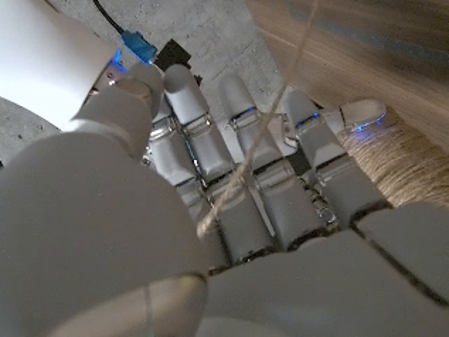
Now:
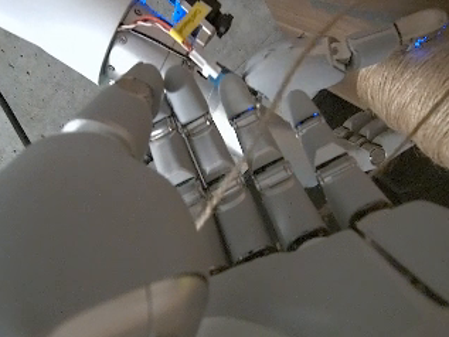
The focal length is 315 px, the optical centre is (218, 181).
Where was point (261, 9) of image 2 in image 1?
[244, 15]
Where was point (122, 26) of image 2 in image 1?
moved
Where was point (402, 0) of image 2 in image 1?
[375, 20]
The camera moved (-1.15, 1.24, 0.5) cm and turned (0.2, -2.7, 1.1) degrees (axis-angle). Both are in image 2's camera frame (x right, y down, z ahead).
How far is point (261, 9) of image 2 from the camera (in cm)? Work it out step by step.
Same point in image 1: (244, 15)
Lens distortion: small, but non-square pixels can throw off triangulation
Depth: about 75.9 cm
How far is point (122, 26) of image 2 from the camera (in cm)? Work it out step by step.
Same point in image 1: it moved, so can't triangulate
Depth: about 21.1 cm
